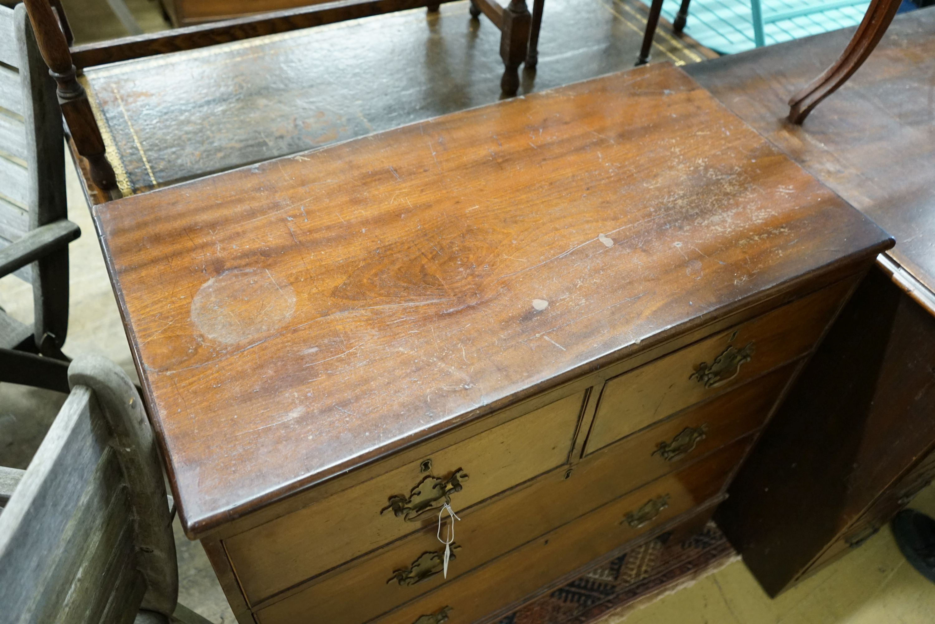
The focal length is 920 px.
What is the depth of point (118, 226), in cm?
95.1
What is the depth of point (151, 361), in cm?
85.4
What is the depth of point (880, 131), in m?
1.229
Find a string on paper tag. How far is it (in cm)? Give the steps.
Location: (447, 535)
Opposite edges: (445, 577), (448, 503)
Size in pixels = sqrt((448 - 445)^2 + (577 - 503)^2) = 74 px
Actual size ≈ 8.2 cm
Distance from the camera = focal length * actual size / size in pixels = 920 * 8.2 / 74 = 101.9 cm
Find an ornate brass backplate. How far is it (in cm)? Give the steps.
Location: (425, 497)
Opposite edges: (381, 513), (467, 476)
Size in pixels = sqrt((467 - 381)^2 + (513 - 476)^2) = 94 px
Actual size ≈ 9.5 cm
Distance from the camera = focal length * actual size / size in pixels = 920 * 9.5 / 94 = 93.0 cm
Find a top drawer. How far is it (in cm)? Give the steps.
Location: (401, 500)
Opposite edges: (238, 573), (578, 416)
Size in pixels = sqrt((578 - 238)^2 + (573 - 416)^2) = 374 px
Actual size ≈ 37.2 cm
Distance from the camera = focal length * actual size / size in pixels = 920 * 37.2 / 374 = 91.5 cm
